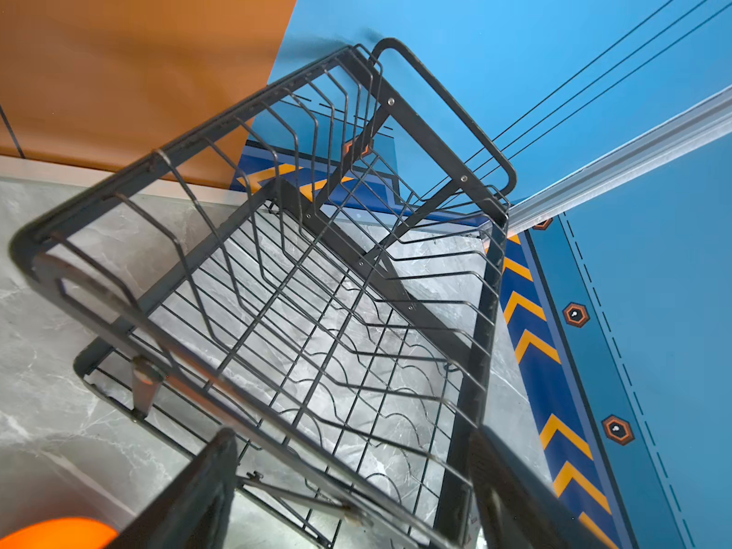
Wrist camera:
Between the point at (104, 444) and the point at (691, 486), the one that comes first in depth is the point at (104, 444).
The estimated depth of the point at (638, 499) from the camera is 0.547 metres.
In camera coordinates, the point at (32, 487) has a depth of 0.234 metres.
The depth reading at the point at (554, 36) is 0.312 metres.
